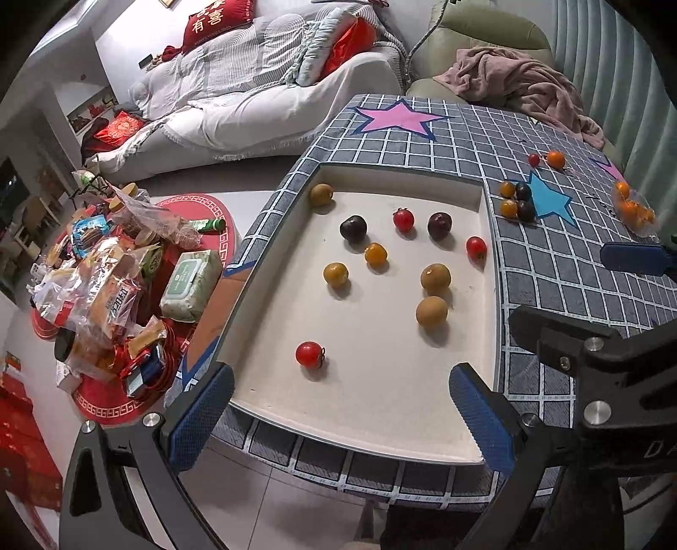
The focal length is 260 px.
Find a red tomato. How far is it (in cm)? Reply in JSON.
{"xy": [309, 354], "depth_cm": 19.4}
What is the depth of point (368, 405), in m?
0.18
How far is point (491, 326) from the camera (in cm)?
18.5
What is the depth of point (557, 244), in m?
0.24
